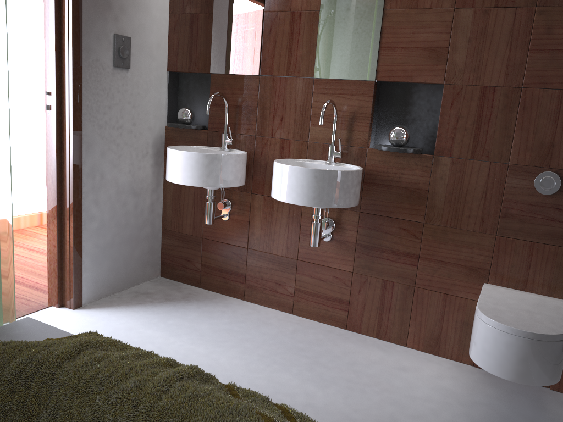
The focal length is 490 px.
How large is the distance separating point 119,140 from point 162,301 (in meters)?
0.91

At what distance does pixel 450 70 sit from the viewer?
2147 mm

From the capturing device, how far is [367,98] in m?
2.33

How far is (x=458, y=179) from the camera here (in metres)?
2.19

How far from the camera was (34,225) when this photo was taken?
4018mm

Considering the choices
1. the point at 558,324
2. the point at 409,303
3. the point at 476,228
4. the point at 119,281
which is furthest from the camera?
the point at 119,281

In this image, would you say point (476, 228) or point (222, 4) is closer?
point (476, 228)

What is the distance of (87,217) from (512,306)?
2.02 m

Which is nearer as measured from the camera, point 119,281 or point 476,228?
point 476,228

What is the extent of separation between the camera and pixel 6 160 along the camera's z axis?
1.30m

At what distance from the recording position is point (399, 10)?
2.21 meters

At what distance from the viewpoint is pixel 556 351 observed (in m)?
1.65

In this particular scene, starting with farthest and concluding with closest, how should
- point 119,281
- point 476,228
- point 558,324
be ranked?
point 119,281 → point 476,228 → point 558,324

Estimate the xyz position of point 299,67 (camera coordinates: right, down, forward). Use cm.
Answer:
(9, -73, 247)

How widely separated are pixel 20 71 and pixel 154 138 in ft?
5.40

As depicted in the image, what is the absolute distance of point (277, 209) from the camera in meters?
2.65

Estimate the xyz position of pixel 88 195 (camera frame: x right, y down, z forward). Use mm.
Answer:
(-988, -78, 2500)

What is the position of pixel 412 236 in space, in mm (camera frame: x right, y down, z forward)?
(623, 119, 2327)

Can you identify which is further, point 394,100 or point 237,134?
point 237,134

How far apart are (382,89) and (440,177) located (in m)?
0.54

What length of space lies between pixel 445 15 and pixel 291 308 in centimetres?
164

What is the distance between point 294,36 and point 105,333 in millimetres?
1722

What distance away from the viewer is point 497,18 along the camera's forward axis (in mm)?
2033
